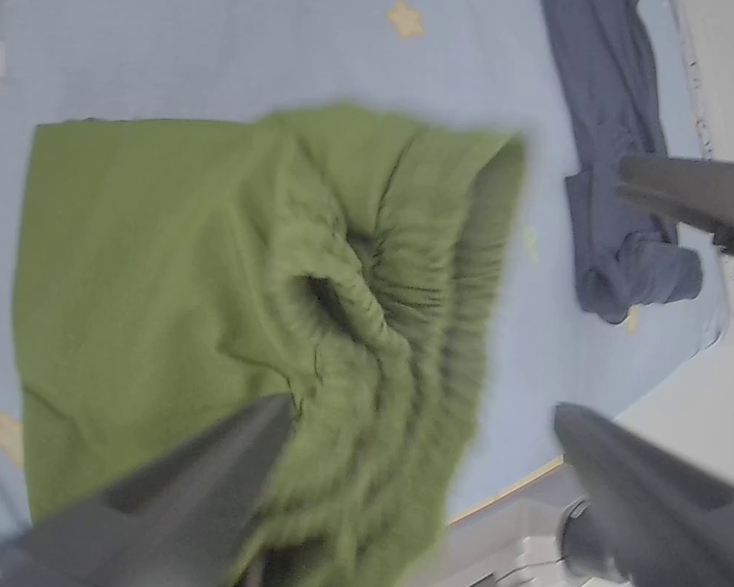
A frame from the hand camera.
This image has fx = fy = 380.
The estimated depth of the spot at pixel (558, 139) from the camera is 35 cm.
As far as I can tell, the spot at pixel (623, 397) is 44 cm from the camera.
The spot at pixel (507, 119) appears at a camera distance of 32 cm.
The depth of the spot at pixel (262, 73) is 24 cm.
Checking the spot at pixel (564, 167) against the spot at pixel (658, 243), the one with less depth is the spot at pixel (564, 167).
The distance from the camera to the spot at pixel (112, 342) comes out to 21 cm.
